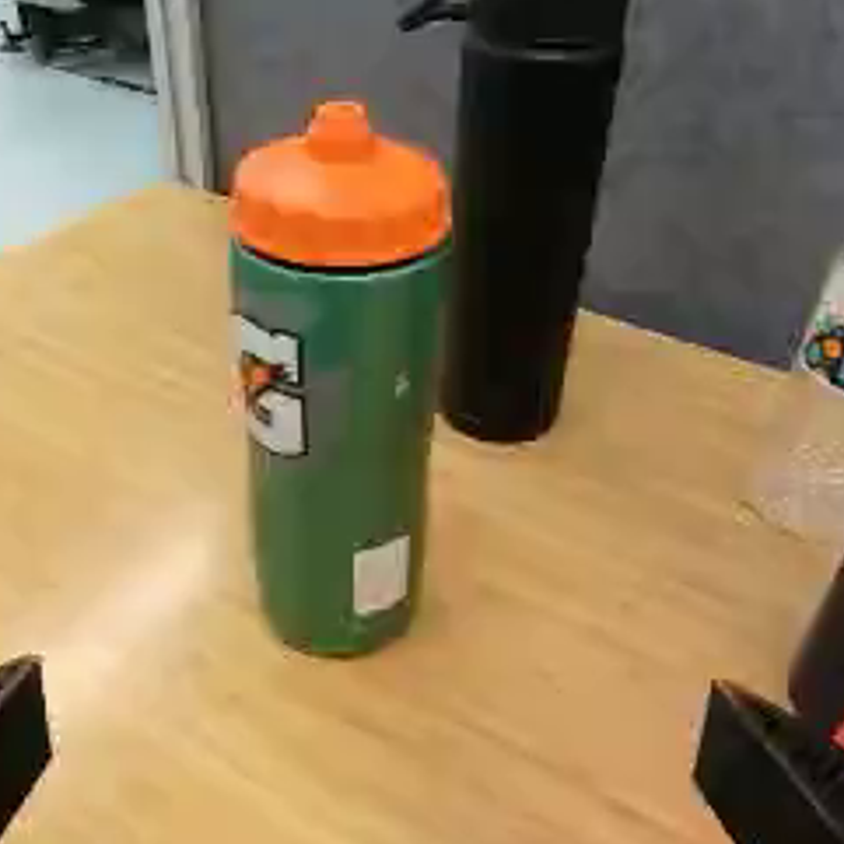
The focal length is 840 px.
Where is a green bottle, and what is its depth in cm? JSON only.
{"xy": [334, 208], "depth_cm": 23.7}
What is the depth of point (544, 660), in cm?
37.1
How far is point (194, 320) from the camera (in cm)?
57.2
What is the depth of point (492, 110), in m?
0.371
